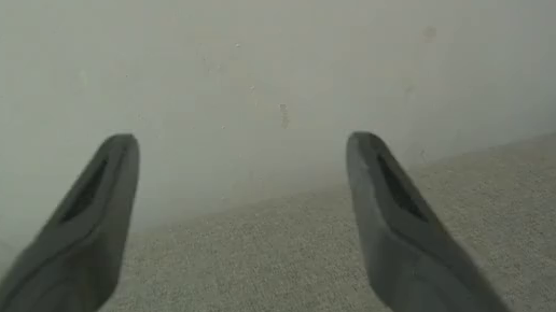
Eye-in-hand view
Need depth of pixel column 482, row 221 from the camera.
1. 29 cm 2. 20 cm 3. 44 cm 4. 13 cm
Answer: 1
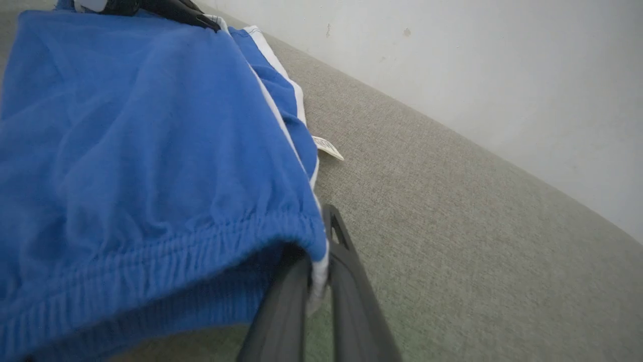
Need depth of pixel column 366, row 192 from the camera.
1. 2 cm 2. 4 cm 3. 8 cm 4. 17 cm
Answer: 4
